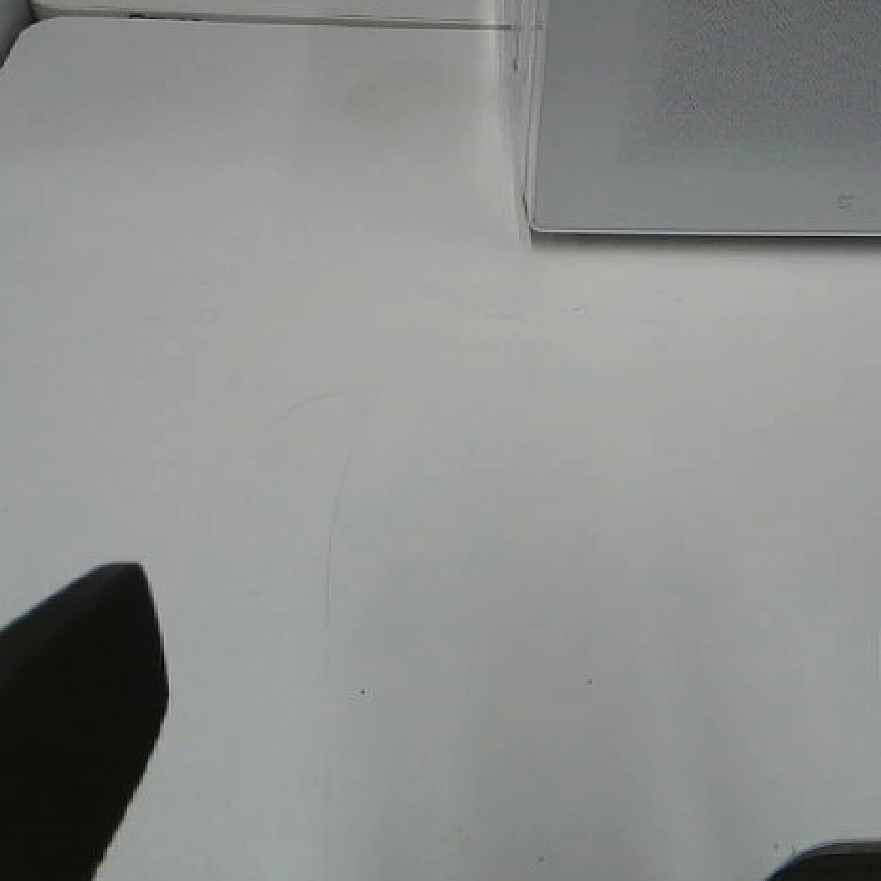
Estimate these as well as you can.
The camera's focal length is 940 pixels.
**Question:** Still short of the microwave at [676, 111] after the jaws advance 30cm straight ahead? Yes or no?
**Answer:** Yes.

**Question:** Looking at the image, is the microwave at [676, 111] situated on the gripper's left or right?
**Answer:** right

